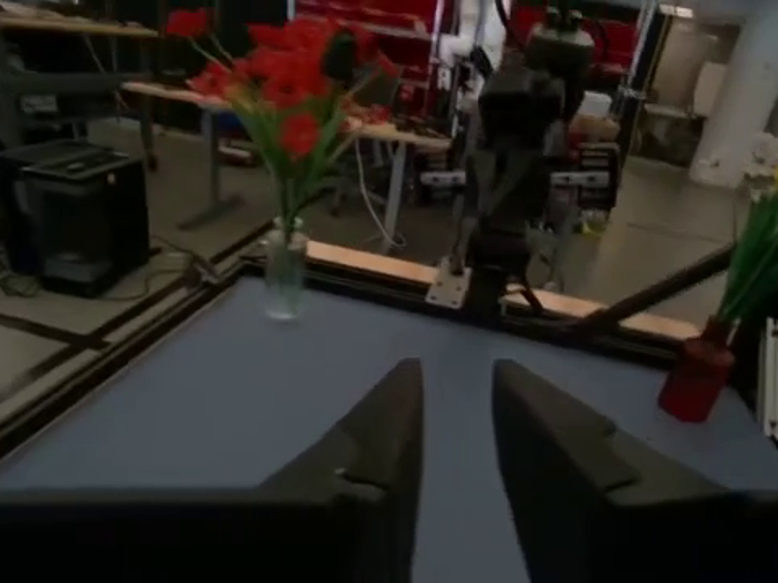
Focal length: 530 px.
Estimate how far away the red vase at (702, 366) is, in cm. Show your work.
True size ≈ 12.4 cm
Endpoints: (677, 418), (724, 324)
Size in the image = √((724 − 677)² + (418 − 324)²) = 105 px
Distance = focal length × true size / size in the image = 530 × 12.4 / 105 = 62.6 cm
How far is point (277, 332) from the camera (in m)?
0.66
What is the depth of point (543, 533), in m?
0.08
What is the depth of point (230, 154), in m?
4.20
